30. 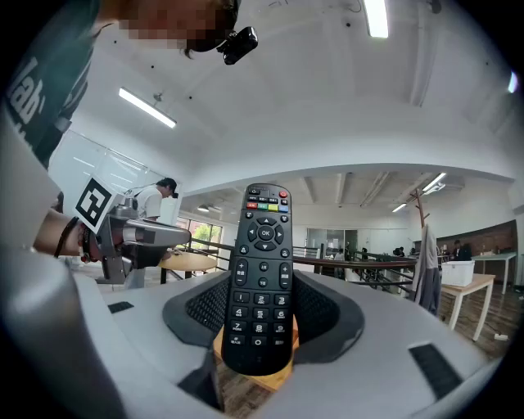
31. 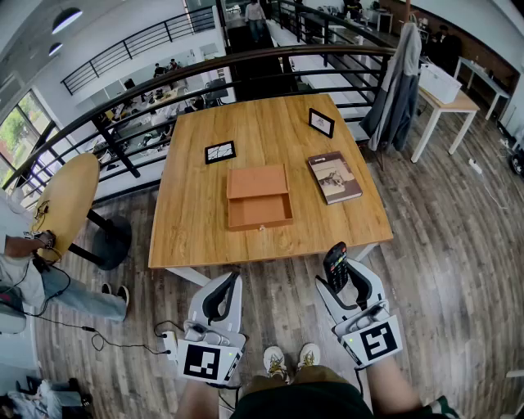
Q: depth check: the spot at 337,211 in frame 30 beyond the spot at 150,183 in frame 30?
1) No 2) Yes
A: 2
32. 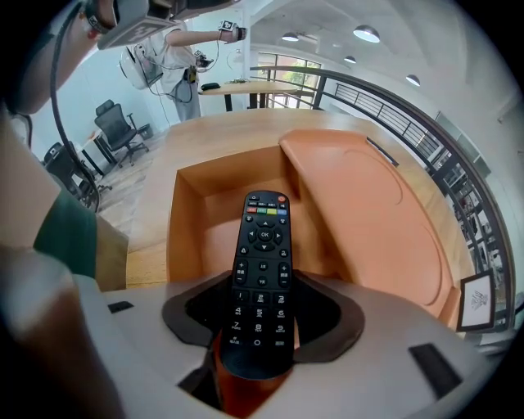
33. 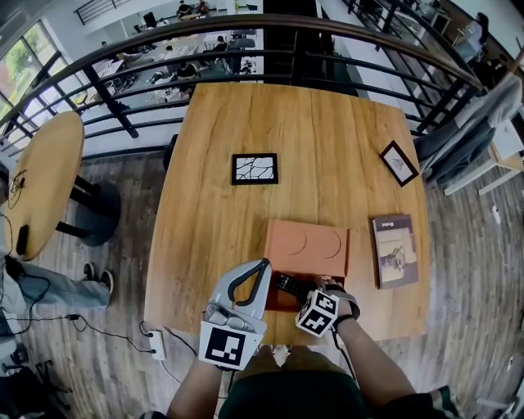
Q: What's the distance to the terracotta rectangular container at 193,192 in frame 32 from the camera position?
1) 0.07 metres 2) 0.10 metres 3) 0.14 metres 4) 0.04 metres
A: 3
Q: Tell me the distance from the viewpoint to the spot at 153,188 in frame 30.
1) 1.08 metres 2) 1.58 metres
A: 1
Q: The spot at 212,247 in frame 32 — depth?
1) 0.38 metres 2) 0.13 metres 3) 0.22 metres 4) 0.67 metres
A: 2
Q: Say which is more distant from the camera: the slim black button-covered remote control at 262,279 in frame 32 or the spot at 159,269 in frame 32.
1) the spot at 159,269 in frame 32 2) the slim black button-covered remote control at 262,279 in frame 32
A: 1
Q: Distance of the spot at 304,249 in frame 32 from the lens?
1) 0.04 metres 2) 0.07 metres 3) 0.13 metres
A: 3
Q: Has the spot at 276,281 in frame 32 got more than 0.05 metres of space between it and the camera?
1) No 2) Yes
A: 2
